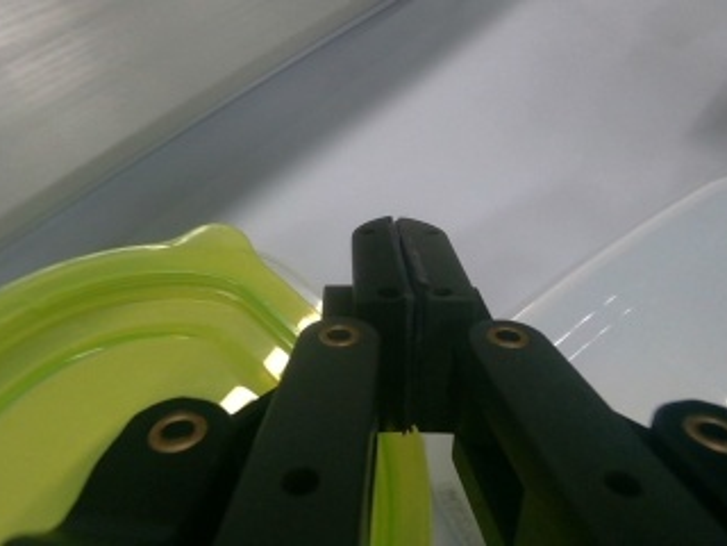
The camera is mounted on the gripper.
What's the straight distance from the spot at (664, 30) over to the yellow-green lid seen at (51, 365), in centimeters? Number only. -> 32.9
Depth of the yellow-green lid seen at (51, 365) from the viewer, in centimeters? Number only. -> 13.8
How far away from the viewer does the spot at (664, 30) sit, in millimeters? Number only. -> 270
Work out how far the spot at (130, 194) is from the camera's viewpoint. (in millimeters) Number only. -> 185
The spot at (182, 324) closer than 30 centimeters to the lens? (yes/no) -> yes
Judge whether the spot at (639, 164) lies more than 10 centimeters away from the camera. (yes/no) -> yes
